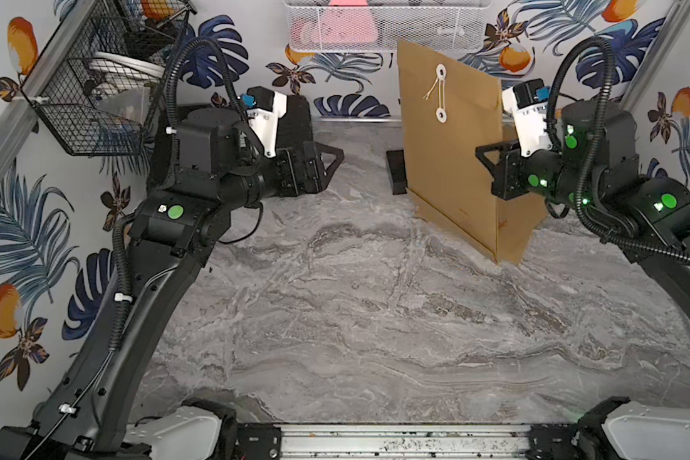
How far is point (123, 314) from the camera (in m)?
0.428
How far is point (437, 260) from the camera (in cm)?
98.9
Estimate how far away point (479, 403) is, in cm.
81.6
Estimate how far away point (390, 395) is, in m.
0.821
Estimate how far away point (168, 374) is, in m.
0.846
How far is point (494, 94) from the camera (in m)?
0.607
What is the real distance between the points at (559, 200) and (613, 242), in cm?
8.9
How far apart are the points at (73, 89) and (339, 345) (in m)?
0.654
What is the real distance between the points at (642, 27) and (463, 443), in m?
0.947
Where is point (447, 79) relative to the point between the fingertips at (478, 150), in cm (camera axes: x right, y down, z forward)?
-4.6, -10.6, 0.3
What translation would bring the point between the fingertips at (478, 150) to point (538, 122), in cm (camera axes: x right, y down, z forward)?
5.0, -3.0, -10.5
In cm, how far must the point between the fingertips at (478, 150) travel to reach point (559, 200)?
16.5
